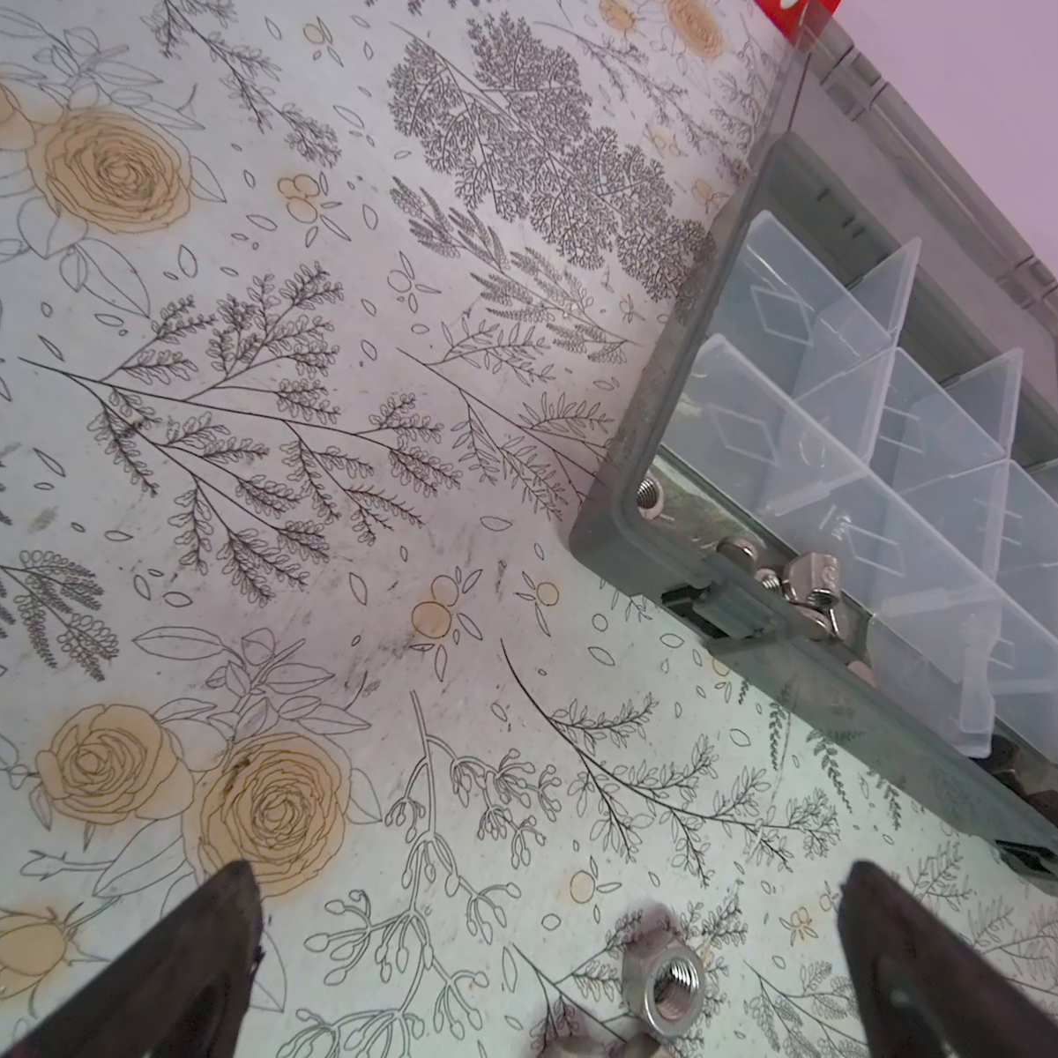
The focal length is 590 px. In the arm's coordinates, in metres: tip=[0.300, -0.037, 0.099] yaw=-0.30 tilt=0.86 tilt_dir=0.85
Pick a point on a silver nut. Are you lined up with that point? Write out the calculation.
Silver nut: pixel (662, 979)
Going straight down, the gripper lands at: (410, 831)
Gap right in the image: about 0.083 m
Gap up in the image: about -0.045 m
Image right, in the arm's axes = (cos(yaw), sin(yaw)) = (cos(-0.30), sin(-0.30)) = (0.955, -0.296)
Image up, in the arm's axes = (-sin(yaw), cos(yaw)) = (0.296, 0.955)
Move = gap right * image right + gap up * image up = 0.083 * (0.955, -0.296) + (-0.045) * (0.296, 0.955) = (0.066, -0.068) m
New position = tip + move = (0.300, -0.037) + (0.066, -0.068) = (0.366, -0.105) m
Distance to move = sqrt(0.066^2 + (-0.068)^2) = 0.095 m
Lined up (within 0.02 m)? 0.095 >= 0.02, so no
